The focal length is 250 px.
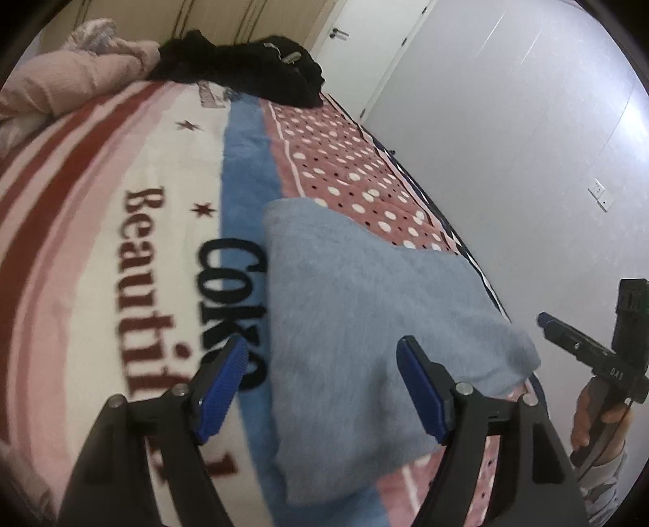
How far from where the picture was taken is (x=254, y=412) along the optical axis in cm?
14.4

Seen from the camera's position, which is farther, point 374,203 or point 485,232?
point 485,232

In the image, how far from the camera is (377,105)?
217.3 centimetres

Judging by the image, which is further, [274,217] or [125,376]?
[274,217]

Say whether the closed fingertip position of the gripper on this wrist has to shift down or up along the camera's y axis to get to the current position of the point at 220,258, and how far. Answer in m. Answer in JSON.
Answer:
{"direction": "up", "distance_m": 0.048}

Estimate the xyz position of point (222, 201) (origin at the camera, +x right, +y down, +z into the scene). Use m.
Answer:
(-0.111, -0.080, 0.252)

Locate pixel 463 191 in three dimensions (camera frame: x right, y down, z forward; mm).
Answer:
(1002, -587, 1504)

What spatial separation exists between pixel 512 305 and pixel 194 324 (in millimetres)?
1676

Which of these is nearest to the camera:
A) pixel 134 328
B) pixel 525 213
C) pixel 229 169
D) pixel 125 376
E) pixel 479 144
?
pixel 125 376

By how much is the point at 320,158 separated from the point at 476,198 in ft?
4.903

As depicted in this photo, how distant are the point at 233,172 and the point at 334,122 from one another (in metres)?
0.438

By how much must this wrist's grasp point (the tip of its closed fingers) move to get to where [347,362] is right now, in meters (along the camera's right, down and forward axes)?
(0.015, 0.018, 0.011)

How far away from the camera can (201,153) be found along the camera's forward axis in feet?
0.961

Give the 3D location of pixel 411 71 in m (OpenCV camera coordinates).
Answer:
(0.853, -1.949, 1.690)

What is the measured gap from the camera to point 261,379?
0.161 meters

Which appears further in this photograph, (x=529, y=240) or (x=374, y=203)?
(x=529, y=240)

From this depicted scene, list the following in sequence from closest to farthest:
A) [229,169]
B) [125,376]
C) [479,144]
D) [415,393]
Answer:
1. [415,393]
2. [125,376]
3. [229,169]
4. [479,144]

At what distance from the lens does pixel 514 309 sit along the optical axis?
1210 millimetres

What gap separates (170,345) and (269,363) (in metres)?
0.075

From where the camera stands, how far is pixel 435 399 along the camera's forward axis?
2.82 inches

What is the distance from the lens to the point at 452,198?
1.595 metres

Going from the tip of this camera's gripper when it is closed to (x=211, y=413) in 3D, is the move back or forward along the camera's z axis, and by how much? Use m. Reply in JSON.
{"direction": "back", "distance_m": 0.063}

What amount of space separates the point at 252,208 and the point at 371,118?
2.655 meters

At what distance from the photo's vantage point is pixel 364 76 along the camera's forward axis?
1.912 metres

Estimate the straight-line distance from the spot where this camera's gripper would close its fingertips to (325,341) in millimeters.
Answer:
15

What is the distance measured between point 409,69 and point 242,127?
7.804 ft

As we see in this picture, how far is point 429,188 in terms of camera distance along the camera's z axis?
1778 mm
